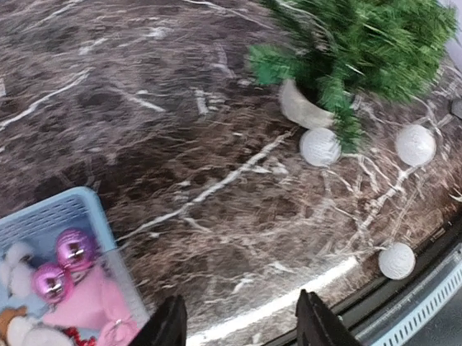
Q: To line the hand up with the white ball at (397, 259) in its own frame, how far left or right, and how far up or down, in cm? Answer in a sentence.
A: Aligning the claw with the white ball at (397, 259) in the gripper's frame takes 20.9 cm to the right and 16.3 cm down.
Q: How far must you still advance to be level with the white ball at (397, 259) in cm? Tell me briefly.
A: About 17.2 cm.
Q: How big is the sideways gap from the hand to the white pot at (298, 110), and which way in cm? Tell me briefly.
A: Should be 7.5 cm to the right.
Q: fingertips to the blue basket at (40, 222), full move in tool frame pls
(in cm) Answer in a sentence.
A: It's 20.8 cm to the left, 7.4 cm down and 13.0 cm forward in the gripper's frame.
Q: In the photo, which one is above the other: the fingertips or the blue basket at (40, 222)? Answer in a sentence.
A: In the photo, the blue basket at (40, 222) is above the fingertips.
